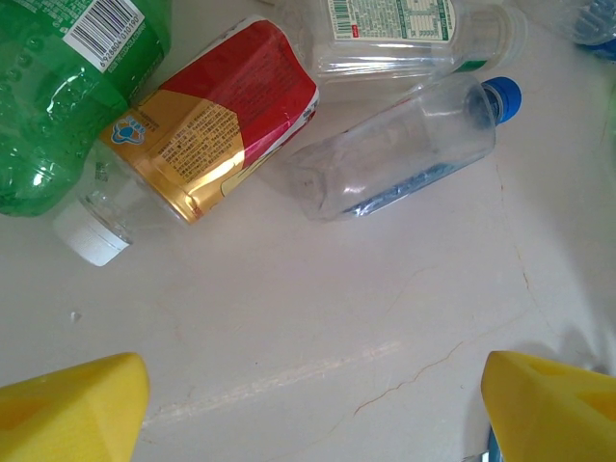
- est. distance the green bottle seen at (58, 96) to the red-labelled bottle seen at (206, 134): 5.7 cm
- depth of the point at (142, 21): 15.8 cm
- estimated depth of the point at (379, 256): 25.4 cm
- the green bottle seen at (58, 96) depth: 14.5 cm
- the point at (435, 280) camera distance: 26.9 cm
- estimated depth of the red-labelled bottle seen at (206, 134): 16.0 cm
